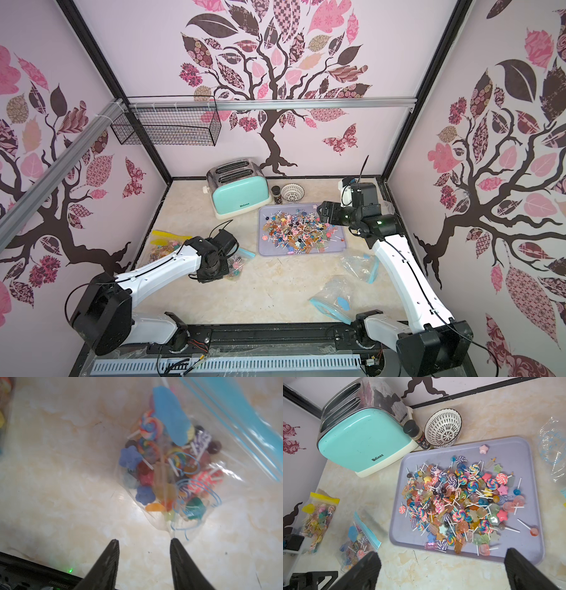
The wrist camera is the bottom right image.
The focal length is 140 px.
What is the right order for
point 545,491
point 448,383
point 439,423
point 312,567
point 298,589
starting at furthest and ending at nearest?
point 312,567
point 448,383
point 439,423
point 298,589
point 545,491

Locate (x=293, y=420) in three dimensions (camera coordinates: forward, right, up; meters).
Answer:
(0.706, -0.578, 0.262)

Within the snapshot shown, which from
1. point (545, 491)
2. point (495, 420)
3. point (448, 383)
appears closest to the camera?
point (545, 491)

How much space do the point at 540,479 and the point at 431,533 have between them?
29.2 cm

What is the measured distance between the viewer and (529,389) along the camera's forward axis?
1.209ft

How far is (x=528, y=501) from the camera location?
29.4cm

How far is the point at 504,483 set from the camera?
32.8 centimetres

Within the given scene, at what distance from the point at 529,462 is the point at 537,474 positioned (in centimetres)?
3.2

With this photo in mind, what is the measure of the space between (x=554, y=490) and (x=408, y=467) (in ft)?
1.33

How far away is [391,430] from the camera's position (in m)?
0.42

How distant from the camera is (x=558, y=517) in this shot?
262 millimetres

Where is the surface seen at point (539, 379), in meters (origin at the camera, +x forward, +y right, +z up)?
(0.364, 0.332, 0.282)

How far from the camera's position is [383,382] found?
442 millimetres

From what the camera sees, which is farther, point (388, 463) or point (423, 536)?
point (388, 463)

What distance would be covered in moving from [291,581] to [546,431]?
0.66 meters

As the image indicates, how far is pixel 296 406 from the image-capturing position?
2.334 feet

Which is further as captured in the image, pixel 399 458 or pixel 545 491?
pixel 399 458

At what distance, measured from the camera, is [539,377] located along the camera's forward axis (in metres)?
0.36

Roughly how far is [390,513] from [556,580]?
43.2 centimetres

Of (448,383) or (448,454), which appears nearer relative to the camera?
(448,454)

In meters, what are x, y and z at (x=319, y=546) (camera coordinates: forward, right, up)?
(0.599, -0.385, -0.218)

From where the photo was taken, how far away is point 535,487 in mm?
291

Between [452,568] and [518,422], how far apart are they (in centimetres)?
39.3
